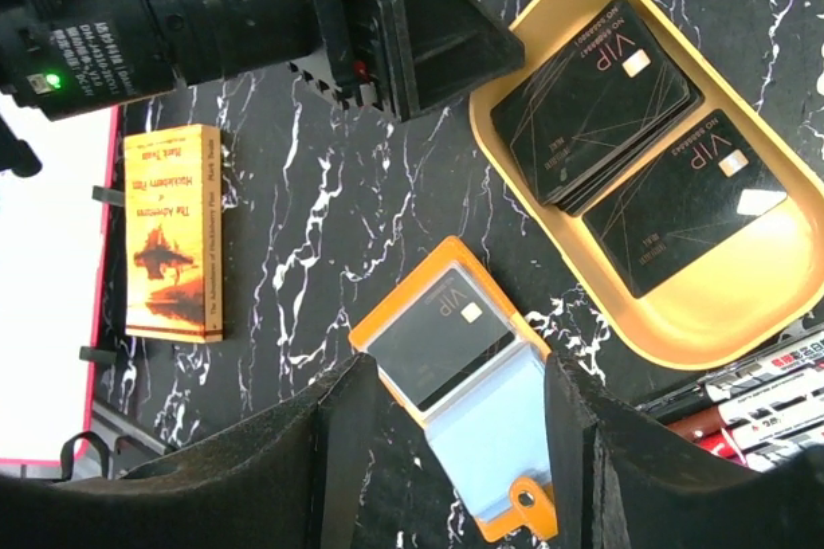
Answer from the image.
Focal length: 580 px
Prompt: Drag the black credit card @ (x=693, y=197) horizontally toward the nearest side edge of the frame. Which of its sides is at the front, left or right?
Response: right

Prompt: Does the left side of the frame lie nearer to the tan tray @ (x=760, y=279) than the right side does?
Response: no

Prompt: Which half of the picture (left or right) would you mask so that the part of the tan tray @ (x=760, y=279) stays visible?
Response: left

